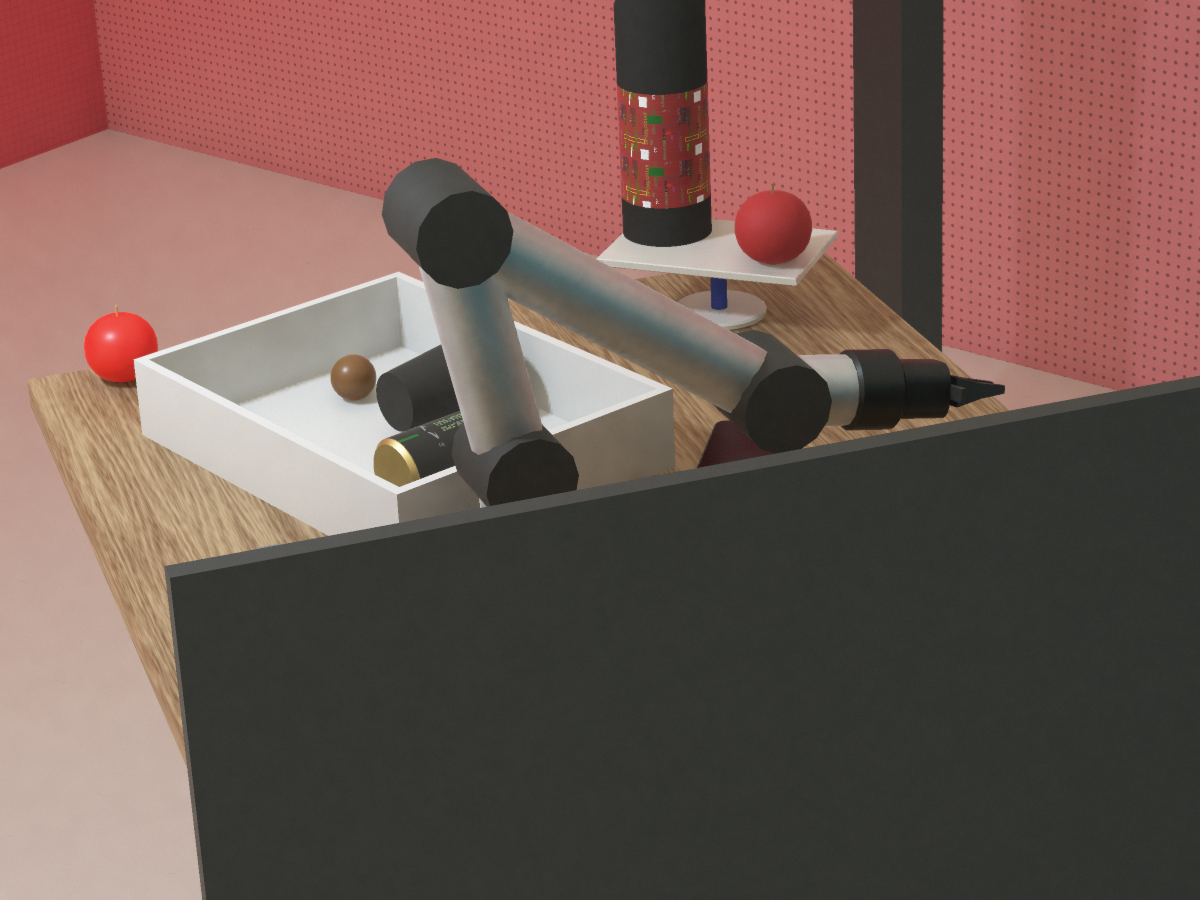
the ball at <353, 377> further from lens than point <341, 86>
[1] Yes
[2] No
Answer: [2] No
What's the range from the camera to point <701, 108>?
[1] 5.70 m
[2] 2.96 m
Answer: [2] 2.96 m
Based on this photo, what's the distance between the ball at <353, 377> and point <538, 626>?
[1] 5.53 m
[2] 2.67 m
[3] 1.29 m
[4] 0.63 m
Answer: [4] 0.63 m
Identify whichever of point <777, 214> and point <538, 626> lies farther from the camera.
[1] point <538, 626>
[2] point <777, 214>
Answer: [2] point <777, 214>
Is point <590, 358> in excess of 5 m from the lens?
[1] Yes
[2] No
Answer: [2] No
